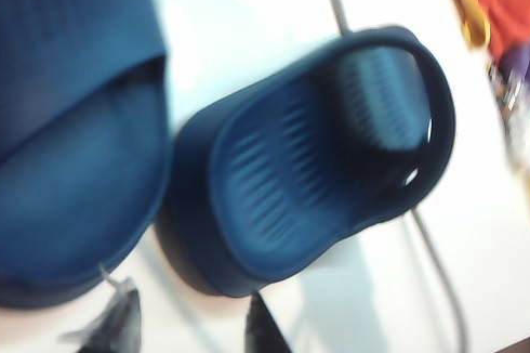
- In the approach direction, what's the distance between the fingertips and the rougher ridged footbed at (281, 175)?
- 14.1 cm
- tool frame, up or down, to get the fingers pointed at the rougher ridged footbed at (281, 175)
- down
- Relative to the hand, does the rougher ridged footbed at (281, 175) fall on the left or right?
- right
